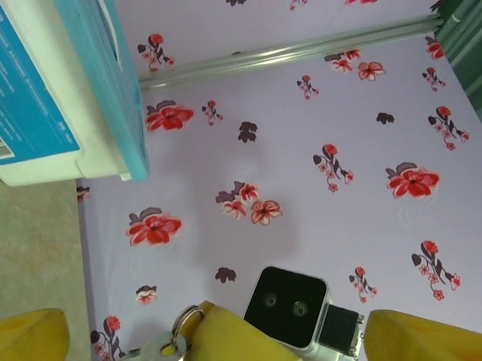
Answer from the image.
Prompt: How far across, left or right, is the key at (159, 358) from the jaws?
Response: left: 17 mm

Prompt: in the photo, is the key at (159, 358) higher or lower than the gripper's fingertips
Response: lower

